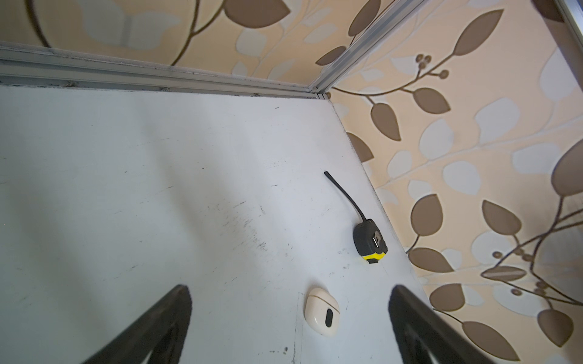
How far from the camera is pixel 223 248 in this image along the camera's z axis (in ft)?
0.71

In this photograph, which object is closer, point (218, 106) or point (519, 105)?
point (218, 106)

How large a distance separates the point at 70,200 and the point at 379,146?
581 mm

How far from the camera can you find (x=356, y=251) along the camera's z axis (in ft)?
1.28

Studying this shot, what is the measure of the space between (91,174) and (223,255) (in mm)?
130

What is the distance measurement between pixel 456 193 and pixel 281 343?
499 millimetres

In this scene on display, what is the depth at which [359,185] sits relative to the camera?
0.50 m

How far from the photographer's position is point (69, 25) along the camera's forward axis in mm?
199

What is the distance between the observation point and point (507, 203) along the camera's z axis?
0.43 meters

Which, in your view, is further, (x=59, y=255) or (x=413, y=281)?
(x=413, y=281)

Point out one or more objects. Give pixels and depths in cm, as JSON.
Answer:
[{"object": "black-and-yellow tape measure", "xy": [371, 241], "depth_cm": 38.3}, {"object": "cream case", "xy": [322, 311], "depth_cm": 26.1}]

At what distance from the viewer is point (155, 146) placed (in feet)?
0.68

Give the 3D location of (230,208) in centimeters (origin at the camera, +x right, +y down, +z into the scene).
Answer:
(-7.1, 3.0, 24.0)

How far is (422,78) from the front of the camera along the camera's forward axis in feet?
1.52

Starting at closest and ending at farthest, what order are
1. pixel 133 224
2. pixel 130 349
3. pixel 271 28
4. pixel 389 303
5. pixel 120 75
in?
pixel 130 349 → pixel 389 303 → pixel 133 224 → pixel 120 75 → pixel 271 28

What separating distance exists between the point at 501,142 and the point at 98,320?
2.134 feet

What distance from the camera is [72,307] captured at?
0.442 ft

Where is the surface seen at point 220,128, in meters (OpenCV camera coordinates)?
(-0.093, -0.065, 0.270)
